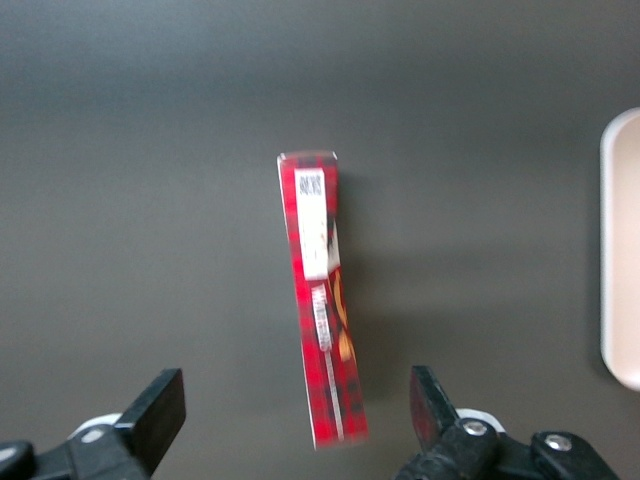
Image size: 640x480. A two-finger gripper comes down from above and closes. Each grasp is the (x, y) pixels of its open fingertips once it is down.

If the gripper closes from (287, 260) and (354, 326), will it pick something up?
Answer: No

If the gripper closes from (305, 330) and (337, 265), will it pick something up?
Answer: No

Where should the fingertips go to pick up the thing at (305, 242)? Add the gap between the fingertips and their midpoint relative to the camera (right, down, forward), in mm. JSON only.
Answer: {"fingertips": [[284, 302], [357, 293]], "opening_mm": 56, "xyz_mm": [-1, 41, 297]}

